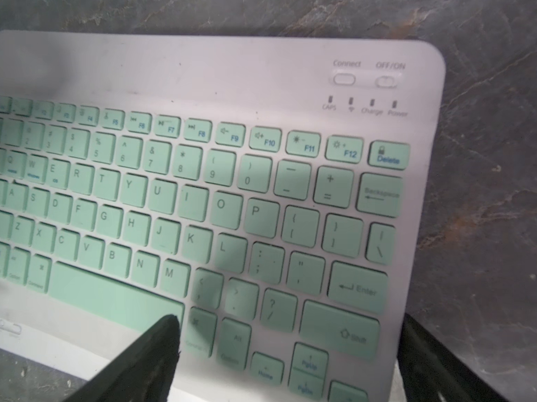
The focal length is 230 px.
**Question:** Set the gripper width for the mint green keypad at x=267, y=255: how wide is it in cm?
**Answer:** 1.4

**Question:** Quick one: depth of the mint green keypad at x=267, y=255 in cm?
**Answer:** 9.9

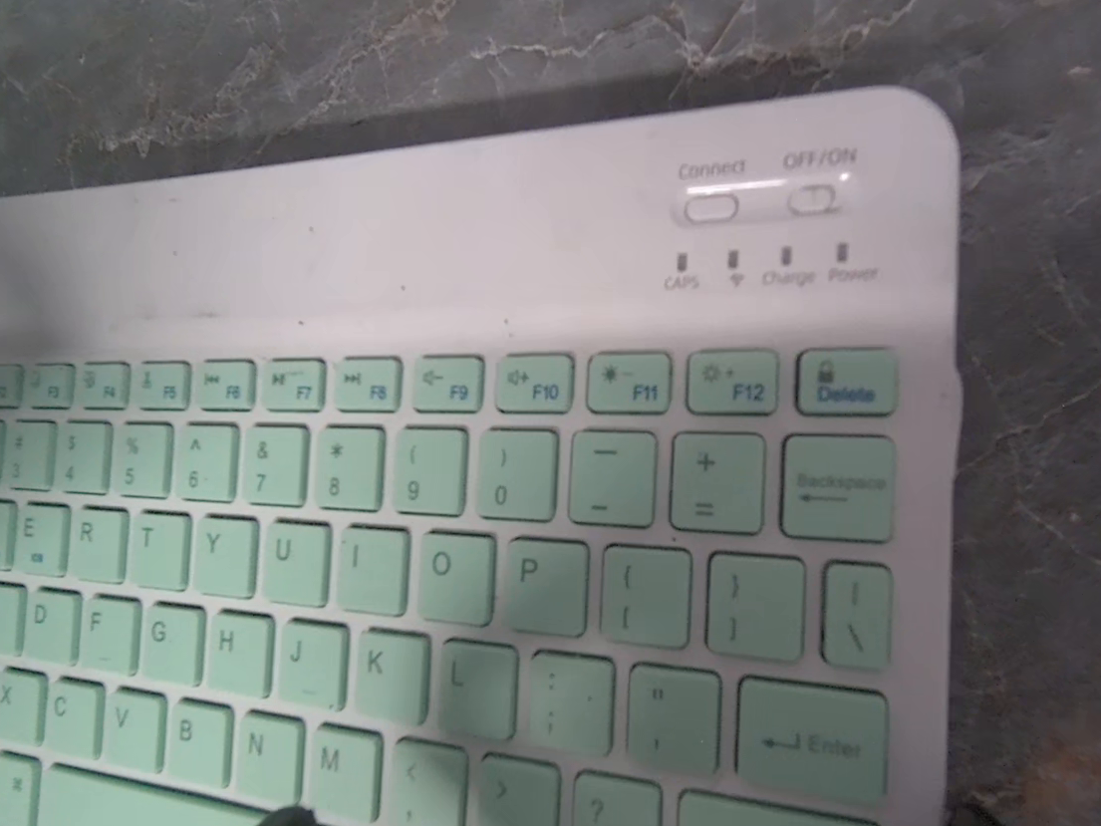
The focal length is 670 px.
**Question:** Quick one: depth of the mint green keypad at x=515, y=450 in cm?
**Answer:** 11.1

